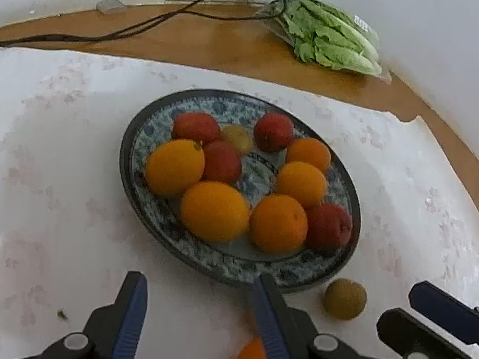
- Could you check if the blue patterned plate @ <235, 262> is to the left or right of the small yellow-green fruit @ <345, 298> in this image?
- left
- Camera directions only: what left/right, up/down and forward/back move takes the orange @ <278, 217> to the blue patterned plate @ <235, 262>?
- 2.3 cm left, 2.6 cm down, 0.7 cm forward
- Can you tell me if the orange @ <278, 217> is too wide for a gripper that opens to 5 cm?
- no
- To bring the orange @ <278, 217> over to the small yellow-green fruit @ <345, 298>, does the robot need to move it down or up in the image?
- down
